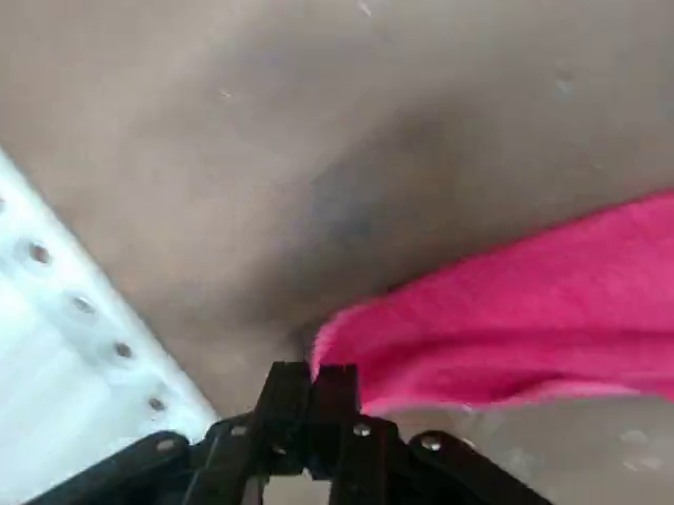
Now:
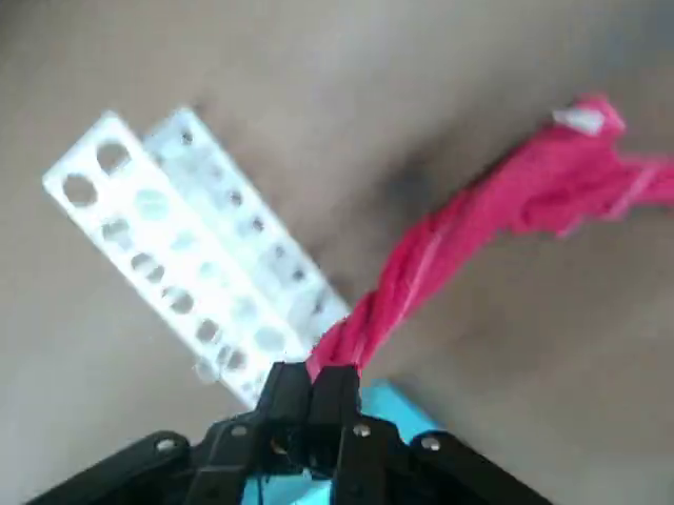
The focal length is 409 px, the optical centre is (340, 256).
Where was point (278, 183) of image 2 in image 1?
[81, 179]
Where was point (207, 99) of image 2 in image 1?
out of view
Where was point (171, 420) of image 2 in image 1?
out of view
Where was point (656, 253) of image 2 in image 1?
out of view
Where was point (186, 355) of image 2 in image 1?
out of view
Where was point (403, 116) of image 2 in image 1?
[350, 71]
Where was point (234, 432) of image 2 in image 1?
on the gripper
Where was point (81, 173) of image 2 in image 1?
out of view
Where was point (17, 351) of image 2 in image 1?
out of view
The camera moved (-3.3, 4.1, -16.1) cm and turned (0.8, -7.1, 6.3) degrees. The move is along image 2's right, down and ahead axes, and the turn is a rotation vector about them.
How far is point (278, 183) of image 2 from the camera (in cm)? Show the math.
In image 1: (81, 179)
Lens distortion: small
Corrected for the turn = (81, 179) rotated by (-0.8, 7.1, -6.3) degrees = (142, 214)
Disparity in x = 142 - 278 = -136 px
Pixels from centre = 142 - 340 = -198 px
Depth = (focal length * move right - pixels from centre * move ahead) / disparity = (409 * (-3.3) - (-198) * (-16.1)) / (-136) = (-1349.7 - 3187.8) / (-136) = -4537.5 / (-136) = 33.4 cm
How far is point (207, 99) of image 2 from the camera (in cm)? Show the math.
In image 1: out of view, so can't triangulate
Depth ~ 30.7 cm
